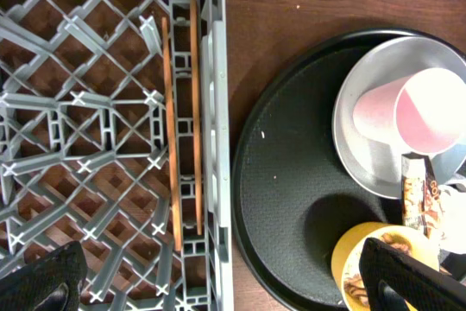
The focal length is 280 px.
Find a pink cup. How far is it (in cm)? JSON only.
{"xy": [412, 112], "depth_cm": 26.4}
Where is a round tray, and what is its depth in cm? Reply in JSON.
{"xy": [302, 202], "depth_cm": 34.0}
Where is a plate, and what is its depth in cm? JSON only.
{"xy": [406, 55], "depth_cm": 32.6}
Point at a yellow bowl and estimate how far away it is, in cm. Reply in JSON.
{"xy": [365, 230], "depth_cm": 32.9}
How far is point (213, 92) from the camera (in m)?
0.233
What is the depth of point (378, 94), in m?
0.282
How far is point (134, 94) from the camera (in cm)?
29.3
